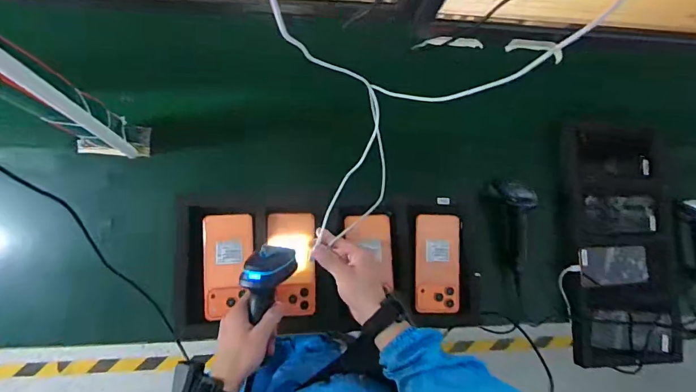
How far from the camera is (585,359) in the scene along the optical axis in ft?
2.459

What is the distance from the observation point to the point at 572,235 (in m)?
0.783

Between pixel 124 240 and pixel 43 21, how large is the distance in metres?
0.372

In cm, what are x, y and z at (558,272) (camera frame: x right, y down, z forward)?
(40.3, 14.7, 77.4)

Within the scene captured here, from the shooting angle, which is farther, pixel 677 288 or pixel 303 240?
pixel 677 288

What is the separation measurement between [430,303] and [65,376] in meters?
1.342

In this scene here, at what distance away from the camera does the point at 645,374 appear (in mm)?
1505

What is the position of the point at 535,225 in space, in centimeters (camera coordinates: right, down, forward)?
(36.1, 5.7, 77.7)

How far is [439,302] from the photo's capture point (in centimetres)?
66.2

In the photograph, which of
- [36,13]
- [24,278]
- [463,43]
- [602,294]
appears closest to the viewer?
[463,43]

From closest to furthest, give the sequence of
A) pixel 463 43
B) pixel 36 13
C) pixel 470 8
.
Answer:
pixel 470 8 < pixel 463 43 < pixel 36 13

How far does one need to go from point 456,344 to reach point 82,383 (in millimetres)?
1271

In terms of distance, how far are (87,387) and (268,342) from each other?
1223 millimetres

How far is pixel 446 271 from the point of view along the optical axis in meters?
0.676

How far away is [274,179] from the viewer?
0.665 m

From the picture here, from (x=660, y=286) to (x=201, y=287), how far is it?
0.842m

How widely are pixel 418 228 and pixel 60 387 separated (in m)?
1.394

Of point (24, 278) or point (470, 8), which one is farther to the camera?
point (24, 278)

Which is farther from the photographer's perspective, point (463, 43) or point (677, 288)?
point (677, 288)

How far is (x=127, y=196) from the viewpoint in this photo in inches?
29.05

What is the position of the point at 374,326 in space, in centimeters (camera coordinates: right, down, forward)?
(3.6, 17.4, 53.8)

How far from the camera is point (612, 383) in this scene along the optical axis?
1.617m

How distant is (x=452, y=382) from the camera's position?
45.2cm
